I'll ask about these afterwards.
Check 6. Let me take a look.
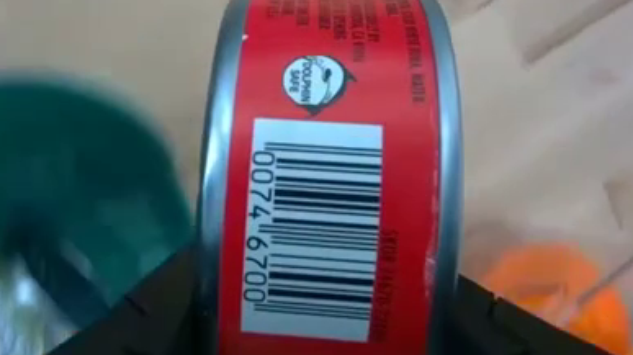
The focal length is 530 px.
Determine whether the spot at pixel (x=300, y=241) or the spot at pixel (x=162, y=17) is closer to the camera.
the spot at pixel (x=300, y=241)
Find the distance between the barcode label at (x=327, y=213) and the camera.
68 mm
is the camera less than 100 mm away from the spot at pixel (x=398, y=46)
yes
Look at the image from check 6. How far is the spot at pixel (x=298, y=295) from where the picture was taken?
69 mm
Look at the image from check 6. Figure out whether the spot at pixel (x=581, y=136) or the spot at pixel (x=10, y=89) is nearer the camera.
the spot at pixel (x=10, y=89)
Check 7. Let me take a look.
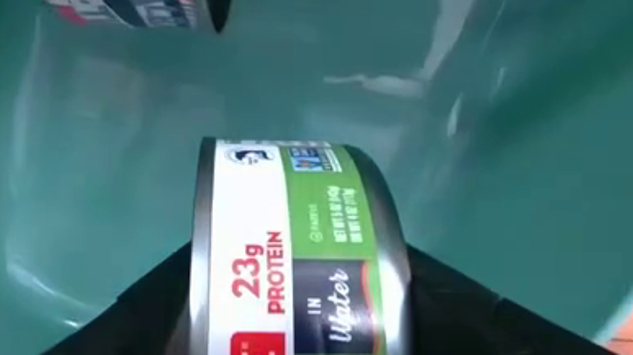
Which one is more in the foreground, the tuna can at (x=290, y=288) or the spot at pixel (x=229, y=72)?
the tuna can at (x=290, y=288)
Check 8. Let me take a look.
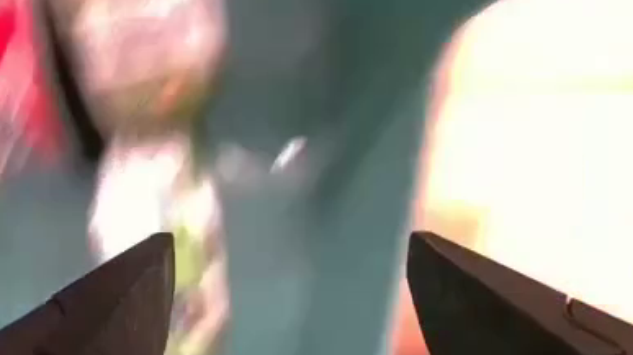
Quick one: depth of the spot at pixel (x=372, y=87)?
241 mm
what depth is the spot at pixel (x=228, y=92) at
227 mm
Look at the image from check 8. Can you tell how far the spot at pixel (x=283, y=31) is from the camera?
225 mm
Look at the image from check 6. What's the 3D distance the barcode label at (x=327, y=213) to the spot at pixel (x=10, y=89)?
239 mm
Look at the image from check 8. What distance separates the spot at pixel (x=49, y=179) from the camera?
219 mm
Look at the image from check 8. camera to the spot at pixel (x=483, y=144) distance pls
262 mm
